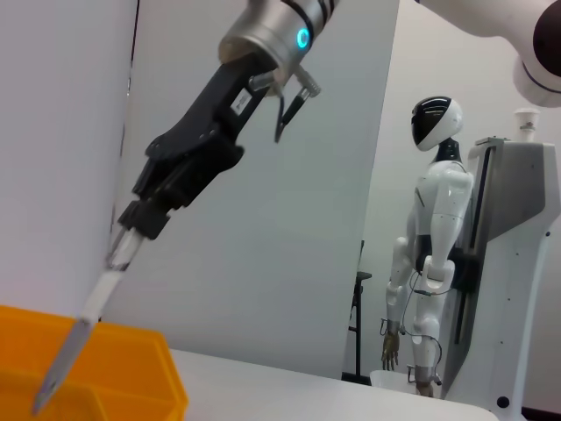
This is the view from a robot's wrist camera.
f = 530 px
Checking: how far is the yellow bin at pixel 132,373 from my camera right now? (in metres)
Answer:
Approx. 0.504 m
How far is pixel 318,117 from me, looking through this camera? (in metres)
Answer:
Approx. 0.823 m
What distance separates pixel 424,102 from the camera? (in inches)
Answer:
Approx. 81.3 in
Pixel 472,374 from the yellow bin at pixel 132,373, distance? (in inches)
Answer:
Approx. 70.8 in
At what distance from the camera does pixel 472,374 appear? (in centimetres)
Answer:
Approx. 201.0 cm
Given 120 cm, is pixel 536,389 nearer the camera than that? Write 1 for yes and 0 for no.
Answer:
0
